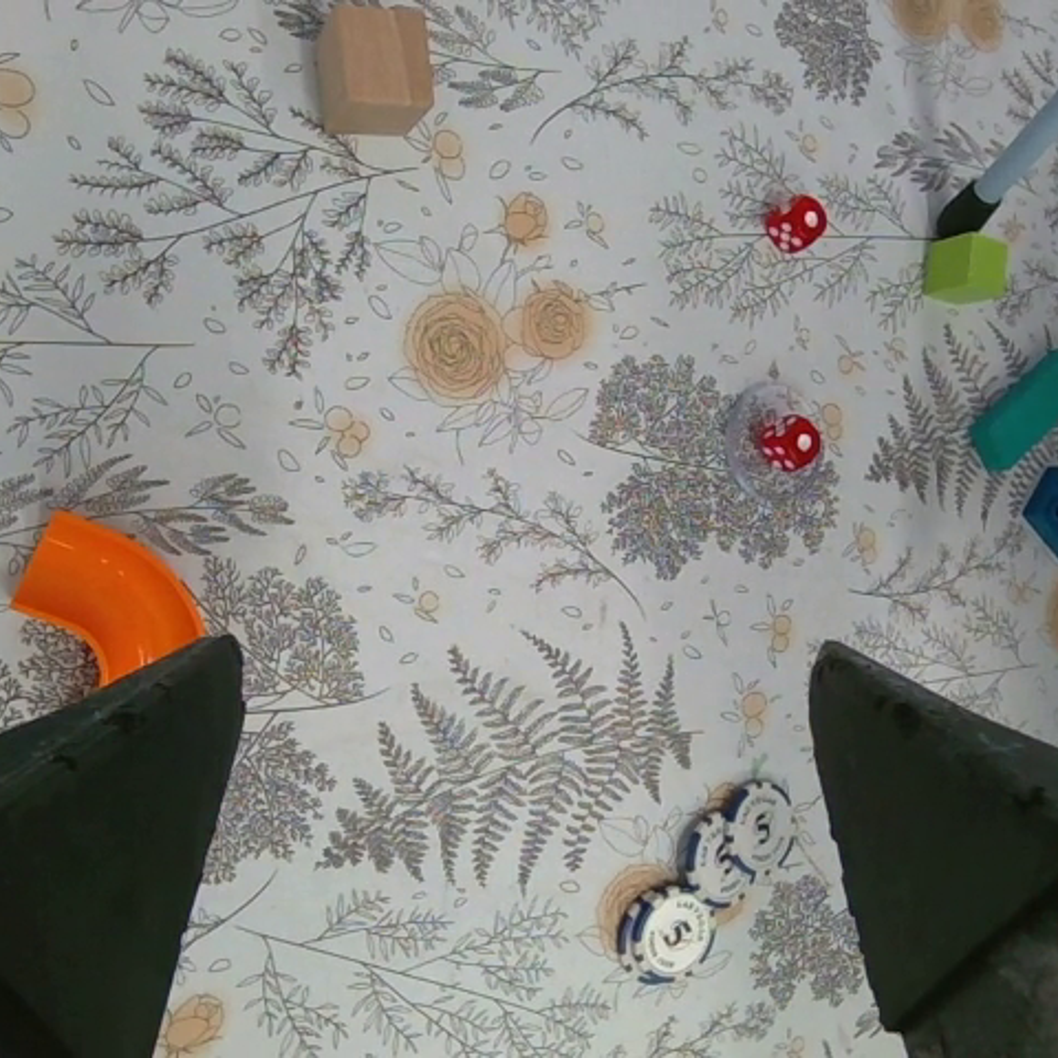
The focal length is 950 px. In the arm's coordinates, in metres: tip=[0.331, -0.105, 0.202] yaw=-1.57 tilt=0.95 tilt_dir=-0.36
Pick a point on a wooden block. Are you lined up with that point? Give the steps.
Wooden block: at (386, 67)
Where the gripper would land if lowered vertically: (275, 591)
Offset right in the picture: about 0.027 m
Offset up in the picture: about 0.167 m
Picture right, in the arm's axes = (cos(yaw), sin(yaw)) = (cos(-1.57), sin(-1.57)) = (0.001, -1.000)
Picture up, in the arm's axes = (-sin(yaw), cos(yaw)) = (1.000, 0.001)
Move = offset right * picture right + offset up * picture up = 0.027 * (0.001, -1.000) + 0.167 * (1.000, 0.001) = (0.167, -0.027) m
Target = tip + move = (0.331, -0.105) + (0.167, -0.027) = (0.498, -0.132) m
Length of the move = sqrt(0.167^2 + (-0.027)^2) = 0.169 m
Lined up (within 0.02 m)? 0.169 >= 0.02, so no
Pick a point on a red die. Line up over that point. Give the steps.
Red die: at (790, 441)
Where the gripper would land if lowered vertically: (275, 591)
Offset right in the picture: about 0.200 m
Offset up in the picture: about 0.057 m
Picture right, in the arm's axes = (cos(yaw), sin(yaw)) = (cos(-1.57), sin(-1.57)) = (0.001, -1.000)
Picture up, in the arm's axes = (-sin(yaw), cos(yaw)) = (1.000, 0.001)
Move = offset right * picture right + offset up * picture up = 0.200 * (0.001, -1.000) + 0.057 * (1.000, 0.001) = (0.057, -0.200) m
Target = tip + move = (0.331, -0.105) + (0.057, -0.200) = (0.388, -0.305) m
Length of the move = sqrt(0.057^2 + (-0.200)^2) = 0.208 m
Lined up before moving (within 0.02 m)? 0.208 >= 0.02, so no
